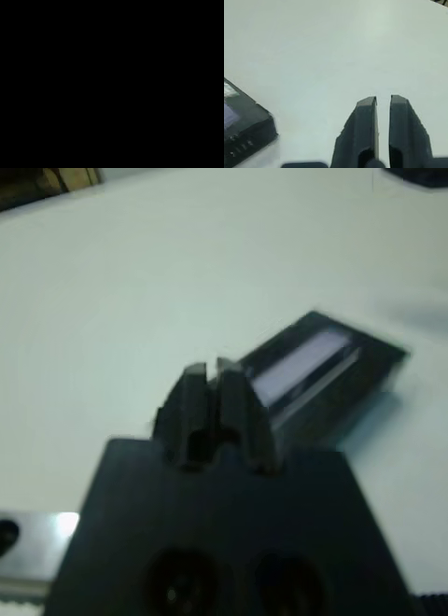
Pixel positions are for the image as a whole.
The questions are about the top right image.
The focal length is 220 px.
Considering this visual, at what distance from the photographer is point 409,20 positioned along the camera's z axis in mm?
444

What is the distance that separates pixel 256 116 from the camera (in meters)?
0.171

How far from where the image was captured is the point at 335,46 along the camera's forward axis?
322 millimetres

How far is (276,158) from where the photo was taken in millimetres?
172

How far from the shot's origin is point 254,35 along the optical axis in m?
0.325

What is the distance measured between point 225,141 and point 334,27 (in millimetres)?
262

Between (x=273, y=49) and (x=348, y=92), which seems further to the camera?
(x=273, y=49)

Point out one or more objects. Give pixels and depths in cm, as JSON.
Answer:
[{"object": "box", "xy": [226, 146], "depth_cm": 15.4}]

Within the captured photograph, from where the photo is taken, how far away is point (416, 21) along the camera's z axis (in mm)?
441

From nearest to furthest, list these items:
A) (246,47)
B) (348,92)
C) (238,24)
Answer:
(348,92) → (246,47) → (238,24)

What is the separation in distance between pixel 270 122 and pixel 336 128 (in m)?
0.055

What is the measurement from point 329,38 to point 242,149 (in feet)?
0.705

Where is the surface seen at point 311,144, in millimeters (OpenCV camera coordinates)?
(-20, 50, 184)

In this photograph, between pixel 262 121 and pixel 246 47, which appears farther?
pixel 246 47

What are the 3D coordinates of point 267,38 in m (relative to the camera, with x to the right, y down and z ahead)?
(-0.087, -0.059, 0.323)

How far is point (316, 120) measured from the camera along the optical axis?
0.206 m

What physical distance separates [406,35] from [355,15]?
10.6 cm

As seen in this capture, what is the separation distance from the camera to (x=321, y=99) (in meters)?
0.230
